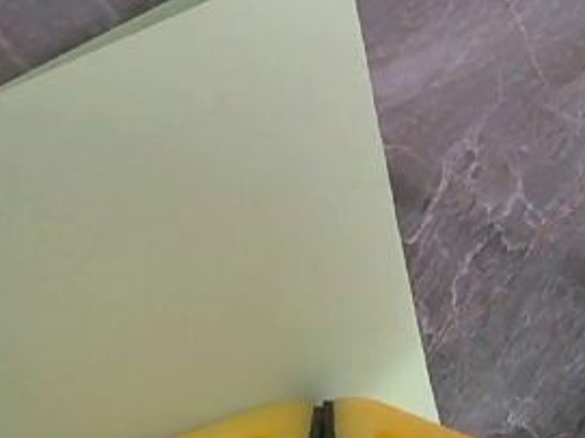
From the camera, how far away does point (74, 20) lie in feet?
0.203

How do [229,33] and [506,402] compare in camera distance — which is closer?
[229,33]

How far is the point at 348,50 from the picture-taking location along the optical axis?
0.253ft

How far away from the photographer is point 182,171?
7.0cm

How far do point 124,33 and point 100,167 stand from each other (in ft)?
0.034

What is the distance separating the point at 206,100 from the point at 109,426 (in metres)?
0.029

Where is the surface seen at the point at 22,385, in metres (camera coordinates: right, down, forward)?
(-0.021, 0.013, 0.069)

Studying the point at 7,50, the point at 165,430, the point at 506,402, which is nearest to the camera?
the point at 7,50

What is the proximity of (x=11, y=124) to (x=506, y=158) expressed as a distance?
6.2cm

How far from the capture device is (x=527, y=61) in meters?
0.098

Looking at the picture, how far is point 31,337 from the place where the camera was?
0.222 feet

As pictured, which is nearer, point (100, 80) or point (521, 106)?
point (100, 80)

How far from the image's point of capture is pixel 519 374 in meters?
0.123

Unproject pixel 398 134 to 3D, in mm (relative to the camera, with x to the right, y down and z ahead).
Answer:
(11, -9, 89)

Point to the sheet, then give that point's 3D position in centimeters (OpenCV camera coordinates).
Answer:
(16, 316), at (-2.1, 0.7, 6.6)

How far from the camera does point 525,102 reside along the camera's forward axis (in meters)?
0.100

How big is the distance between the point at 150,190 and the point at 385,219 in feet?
0.095

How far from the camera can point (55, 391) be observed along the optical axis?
71 millimetres
